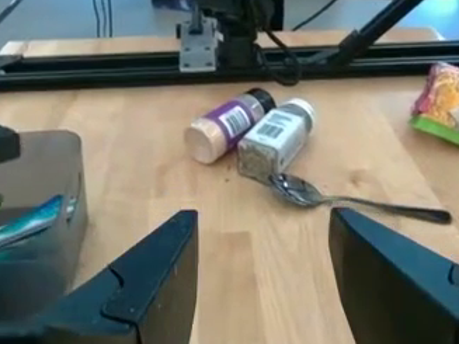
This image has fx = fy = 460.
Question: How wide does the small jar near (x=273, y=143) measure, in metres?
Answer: approximately 0.052 metres

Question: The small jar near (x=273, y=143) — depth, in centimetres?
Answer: approximately 44.7 centimetres

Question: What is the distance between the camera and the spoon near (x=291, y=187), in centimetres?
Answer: approximately 43.7 centimetres

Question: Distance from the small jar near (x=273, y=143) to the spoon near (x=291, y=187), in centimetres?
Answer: approximately 4.6 centimetres

